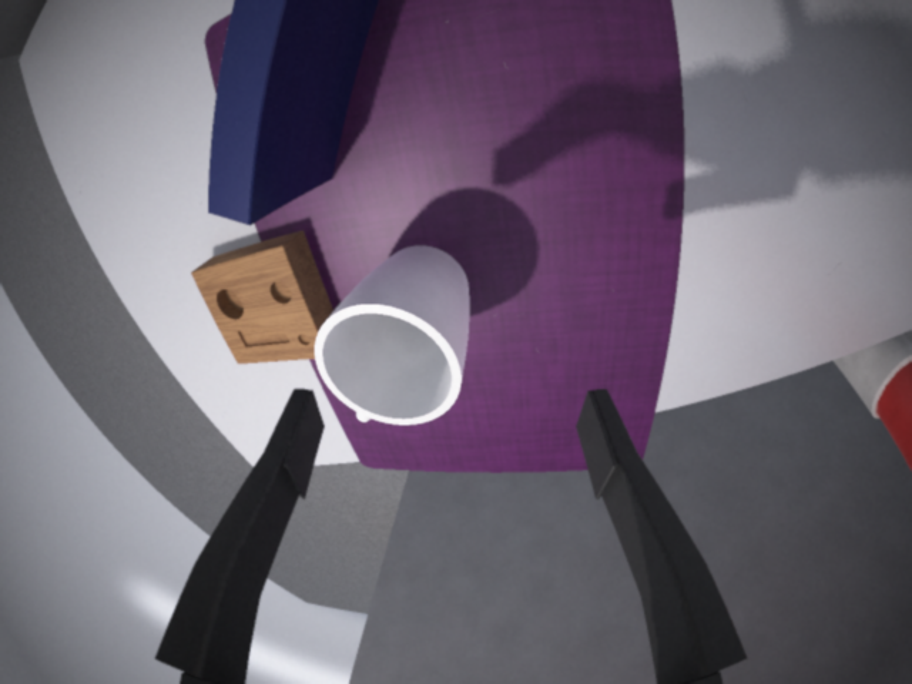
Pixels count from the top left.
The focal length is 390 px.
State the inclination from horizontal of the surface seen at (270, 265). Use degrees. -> 0°
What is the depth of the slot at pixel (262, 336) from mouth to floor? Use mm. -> 3 millimetres
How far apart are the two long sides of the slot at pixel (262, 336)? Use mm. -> 15 millimetres
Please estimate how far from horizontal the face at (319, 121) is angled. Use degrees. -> 90°
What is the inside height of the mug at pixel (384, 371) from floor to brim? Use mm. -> 88 millimetres
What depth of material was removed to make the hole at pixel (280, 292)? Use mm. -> 7 millimetres
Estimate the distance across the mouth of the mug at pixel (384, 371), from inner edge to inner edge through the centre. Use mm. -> 68 millimetres
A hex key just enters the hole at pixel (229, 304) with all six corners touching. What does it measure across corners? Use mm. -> 27 millimetres
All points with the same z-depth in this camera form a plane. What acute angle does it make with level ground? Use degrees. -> 36°
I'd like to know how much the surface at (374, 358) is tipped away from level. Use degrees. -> 86°
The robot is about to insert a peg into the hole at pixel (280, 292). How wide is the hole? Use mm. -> 18 millimetres
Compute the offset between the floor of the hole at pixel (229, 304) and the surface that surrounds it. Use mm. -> 13 millimetres
